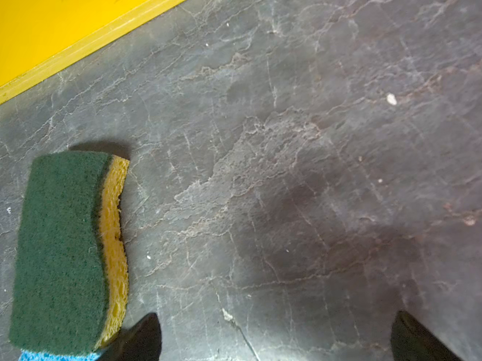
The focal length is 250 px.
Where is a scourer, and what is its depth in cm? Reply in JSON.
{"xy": [71, 277], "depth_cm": 14.2}
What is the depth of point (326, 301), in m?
0.123
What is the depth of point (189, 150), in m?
0.158
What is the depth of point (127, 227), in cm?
16.5
